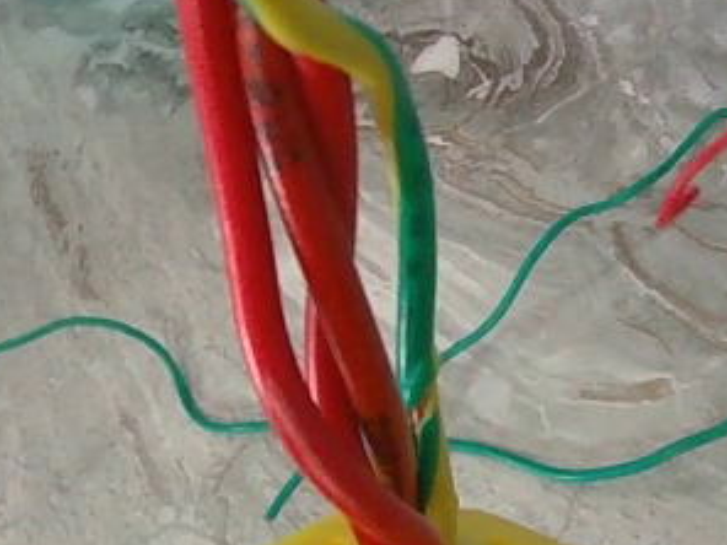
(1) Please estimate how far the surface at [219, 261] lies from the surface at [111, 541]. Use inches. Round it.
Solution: 4
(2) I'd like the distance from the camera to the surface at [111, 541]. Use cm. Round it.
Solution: 32
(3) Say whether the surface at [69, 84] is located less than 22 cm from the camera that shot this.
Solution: No.
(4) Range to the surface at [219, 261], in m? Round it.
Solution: 0.35
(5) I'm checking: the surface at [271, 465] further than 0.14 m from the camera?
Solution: Yes.
